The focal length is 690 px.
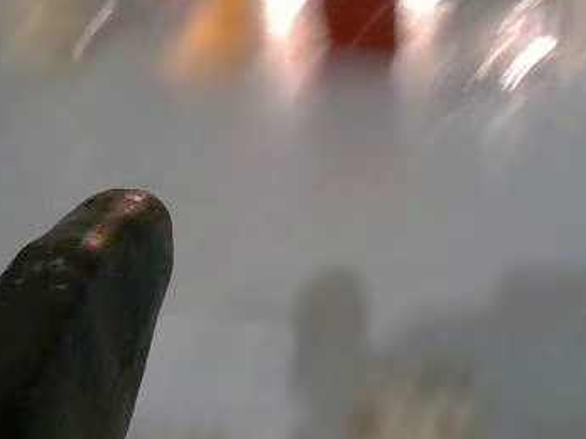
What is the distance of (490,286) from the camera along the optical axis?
221 millimetres

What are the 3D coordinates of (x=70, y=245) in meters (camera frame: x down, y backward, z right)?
(0.003, -0.079, -0.025)

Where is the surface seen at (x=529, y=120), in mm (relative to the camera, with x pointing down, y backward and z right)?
(-49, -328, 116)

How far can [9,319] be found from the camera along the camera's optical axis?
68 mm

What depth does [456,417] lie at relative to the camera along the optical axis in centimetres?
18.5

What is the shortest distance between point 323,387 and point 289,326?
2.4cm

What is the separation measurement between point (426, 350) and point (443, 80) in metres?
0.189

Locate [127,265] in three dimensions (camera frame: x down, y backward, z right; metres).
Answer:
(0.005, -0.084, -0.020)

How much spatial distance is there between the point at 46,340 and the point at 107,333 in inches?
0.44

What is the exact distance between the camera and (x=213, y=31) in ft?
1.240

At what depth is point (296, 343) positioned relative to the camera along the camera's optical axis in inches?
8.20

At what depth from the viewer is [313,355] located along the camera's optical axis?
205 mm

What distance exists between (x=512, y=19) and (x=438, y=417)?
226 mm

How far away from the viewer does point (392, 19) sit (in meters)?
0.357

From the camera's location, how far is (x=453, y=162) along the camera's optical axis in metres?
0.303

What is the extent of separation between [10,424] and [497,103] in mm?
318

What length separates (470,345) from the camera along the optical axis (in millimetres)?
202
